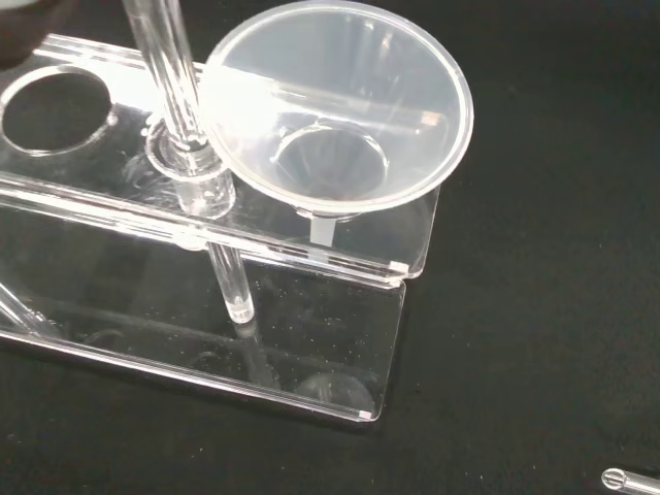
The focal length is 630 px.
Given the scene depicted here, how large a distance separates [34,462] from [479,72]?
1.373 ft

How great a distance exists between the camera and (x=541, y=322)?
15.96 inches

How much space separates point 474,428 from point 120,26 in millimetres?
421

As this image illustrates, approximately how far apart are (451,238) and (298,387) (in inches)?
5.81

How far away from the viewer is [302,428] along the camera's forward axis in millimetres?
370

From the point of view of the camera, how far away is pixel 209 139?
203mm

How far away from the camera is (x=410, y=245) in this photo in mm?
231

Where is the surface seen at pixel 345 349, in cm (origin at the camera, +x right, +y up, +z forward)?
(0.8, -6.3, 39.2)

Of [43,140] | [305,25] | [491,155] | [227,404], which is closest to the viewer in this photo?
[305,25]

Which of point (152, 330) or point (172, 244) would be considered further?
point (172, 244)

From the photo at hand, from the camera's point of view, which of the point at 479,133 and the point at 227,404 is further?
the point at 479,133

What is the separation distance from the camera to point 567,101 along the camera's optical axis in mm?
498

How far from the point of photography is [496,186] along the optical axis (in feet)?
1.502

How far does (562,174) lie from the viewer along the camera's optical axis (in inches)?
18.24

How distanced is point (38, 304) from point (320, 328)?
18.1cm

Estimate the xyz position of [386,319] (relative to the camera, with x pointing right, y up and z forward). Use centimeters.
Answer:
(3.4, -4.5, 40.3)

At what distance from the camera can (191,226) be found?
0.785ft

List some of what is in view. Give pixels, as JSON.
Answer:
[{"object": "clear plastic funnel", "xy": [335, 112]}, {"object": "transparent funnel stand", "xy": [310, 341]}]
